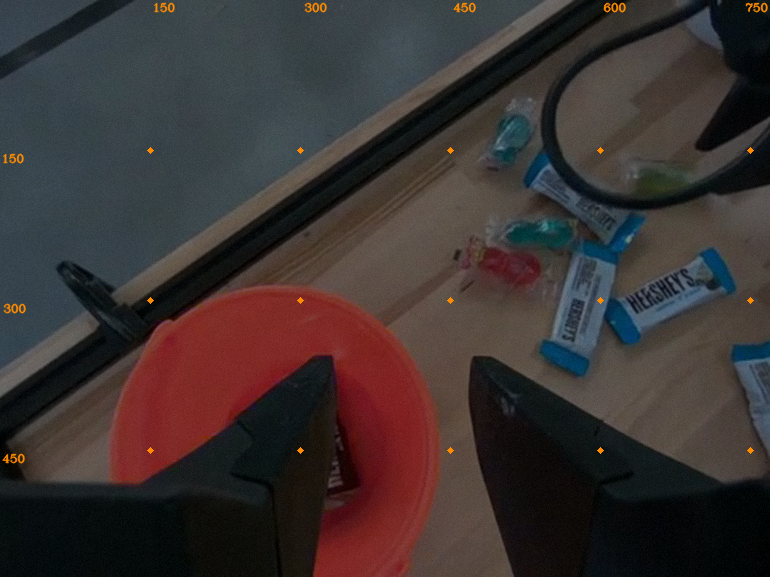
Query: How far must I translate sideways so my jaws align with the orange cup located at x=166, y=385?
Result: 109mm left.
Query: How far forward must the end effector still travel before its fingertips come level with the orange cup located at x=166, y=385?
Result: About 133mm.
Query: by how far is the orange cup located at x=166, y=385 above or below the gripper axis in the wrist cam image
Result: 78mm down.
